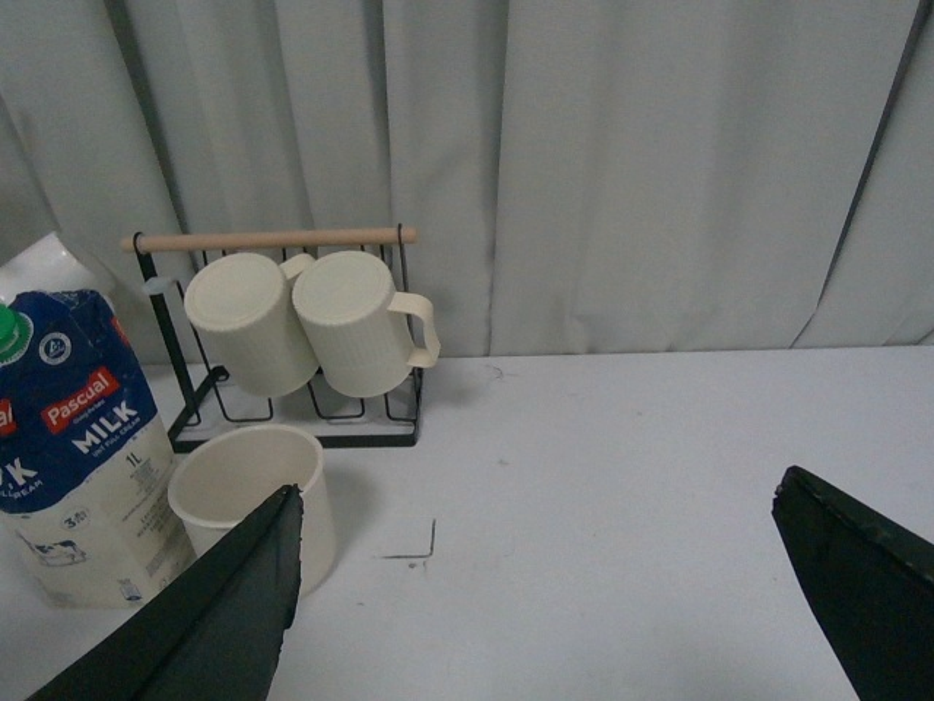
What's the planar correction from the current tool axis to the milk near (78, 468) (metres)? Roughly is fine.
Left: 0.22 m, then down: 0.14 m
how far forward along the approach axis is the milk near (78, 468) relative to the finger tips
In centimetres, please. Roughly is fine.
~16 cm
